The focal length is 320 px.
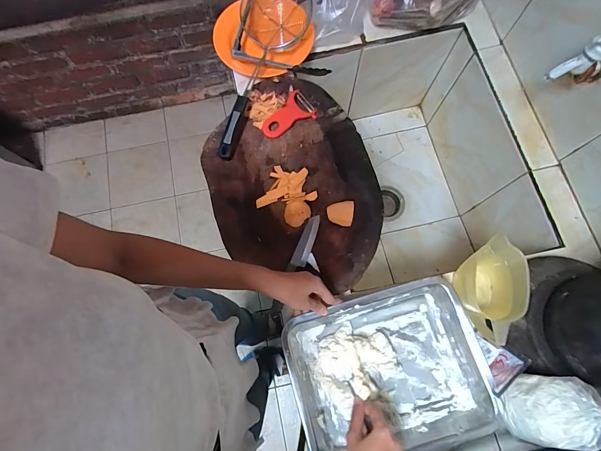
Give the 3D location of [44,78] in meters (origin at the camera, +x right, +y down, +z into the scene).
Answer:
(-0.993, -0.567, 1.238)

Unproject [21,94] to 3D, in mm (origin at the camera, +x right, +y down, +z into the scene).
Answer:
(-1114, -519, 1270)

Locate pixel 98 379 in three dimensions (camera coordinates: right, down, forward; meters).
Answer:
(-0.123, 0.094, 0.188)

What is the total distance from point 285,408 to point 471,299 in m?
0.95

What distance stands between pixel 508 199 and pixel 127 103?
1533mm

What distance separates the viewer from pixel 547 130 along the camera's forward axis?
0.65 m

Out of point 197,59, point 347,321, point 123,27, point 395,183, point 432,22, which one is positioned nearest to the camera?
point 347,321

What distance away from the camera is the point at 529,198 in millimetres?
669

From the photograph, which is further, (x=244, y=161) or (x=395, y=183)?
(x=395, y=183)

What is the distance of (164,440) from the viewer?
0.684 feet

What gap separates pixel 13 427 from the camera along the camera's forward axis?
0.15 meters

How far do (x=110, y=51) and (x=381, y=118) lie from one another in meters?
1.04

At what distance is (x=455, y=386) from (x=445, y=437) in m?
0.08

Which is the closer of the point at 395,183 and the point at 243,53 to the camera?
the point at 243,53

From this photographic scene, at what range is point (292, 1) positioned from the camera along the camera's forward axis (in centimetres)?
71.7

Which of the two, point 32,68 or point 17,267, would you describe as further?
point 32,68

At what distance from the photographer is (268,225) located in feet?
1.92

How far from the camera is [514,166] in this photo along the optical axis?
2.265 ft

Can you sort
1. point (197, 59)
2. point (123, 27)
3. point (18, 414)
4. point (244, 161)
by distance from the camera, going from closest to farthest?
point (18, 414) → point (244, 161) → point (123, 27) → point (197, 59)

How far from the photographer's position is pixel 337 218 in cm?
57.7

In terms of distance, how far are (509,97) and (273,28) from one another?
1.714 feet

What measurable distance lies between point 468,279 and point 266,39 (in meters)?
0.65

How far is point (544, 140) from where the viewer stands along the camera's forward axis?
659 mm
